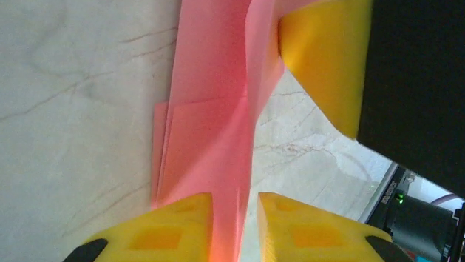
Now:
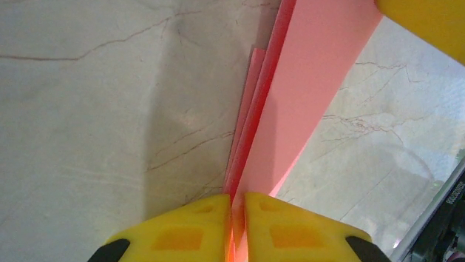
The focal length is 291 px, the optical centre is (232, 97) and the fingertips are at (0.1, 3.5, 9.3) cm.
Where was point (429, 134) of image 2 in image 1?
[359, 146]
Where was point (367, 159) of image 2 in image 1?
[301, 179]
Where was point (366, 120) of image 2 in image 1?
[297, 144]
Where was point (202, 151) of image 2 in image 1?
[126, 204]
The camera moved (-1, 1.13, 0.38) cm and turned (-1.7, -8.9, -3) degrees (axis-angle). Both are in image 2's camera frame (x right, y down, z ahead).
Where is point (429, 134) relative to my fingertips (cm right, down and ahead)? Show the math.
Same point in image 1: (359, 146)
Lens distortion: small, but the point shifts too little to triangulate reliably
Depth by eye ≈ 22.0 cm
Right of the camera ≈ 15.1 cm
Down from the camera ≈ 2.8 cm
Offset = (right, down, depth) - fingertips = (15.1, 2.8, 22.0) - (0.1, 3.5, 9.3) = (15.0, -0.7, 12.7) cm
Between the fingers? no
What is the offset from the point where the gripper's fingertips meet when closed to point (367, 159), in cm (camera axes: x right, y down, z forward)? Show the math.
Same point in image 1: (301, 179)
Lens distortion: small
Without the rotation = (301, 179) rotated by (1.7, 8.9, 3) degrees = (346, 178)
Shift in x = 346 - 367 = -21 px
Pixels from centre = 346 - 232 = 114 px
Depth = (focal length · move right - pixels from centre · move ahead) / shift = (291 · (-1) - 114 · 0.38) / (-21) = (-291 - 43.32) / (-21) = -334.32 / (-21) = 15.9 cm
Right of the camera = (x - centre x) · depth / focal length = (367 - 232) · 15.9 / 291 = 7.4 cm
Down from the camera = (y - centre y) · depth / focal length = (159 - 97) · 15.9 / 291 = 3.4 cm
Offset = (right, down, depth) - fingertips = (7.4, 3.4, 15.9) - (0.1, 3.5, 9.3) = (7.3, -0.1, 6.6) cm
Between the fingers? no
